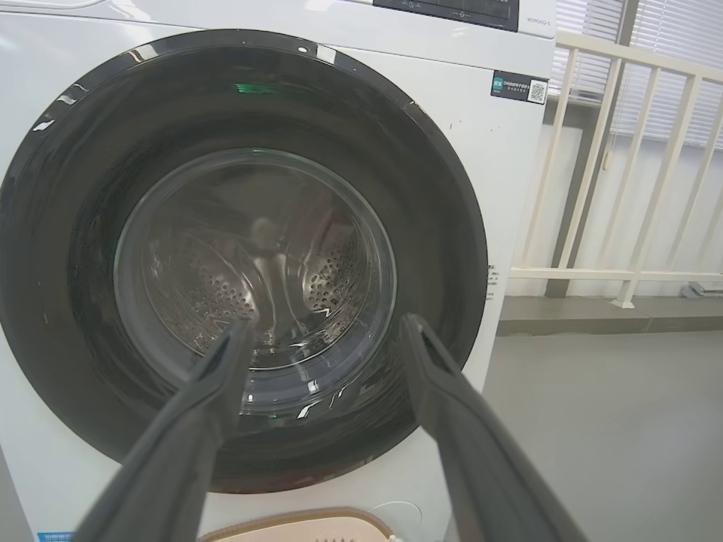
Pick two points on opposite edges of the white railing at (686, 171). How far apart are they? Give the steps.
Actual size ≈ 92.5 cm
Endpoints: (665, 281), (707, 68)
Size in the image = √((707 − 665)² + (281 − 68)²) = 217 px
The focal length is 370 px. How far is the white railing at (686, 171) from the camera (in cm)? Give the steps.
Distance from the camera = focal length × actual size ÷ size in the image = 370 × 92.5 ÷ 217 = 157.7 cm
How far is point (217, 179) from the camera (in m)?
0.377
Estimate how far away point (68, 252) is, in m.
0.342
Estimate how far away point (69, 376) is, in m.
0.371
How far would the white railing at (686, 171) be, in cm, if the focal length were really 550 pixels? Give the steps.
Distance from the camera = focal length × actual size ÷ size in the image = 550 × 92.5 ÷ 217 = 234.4 cm
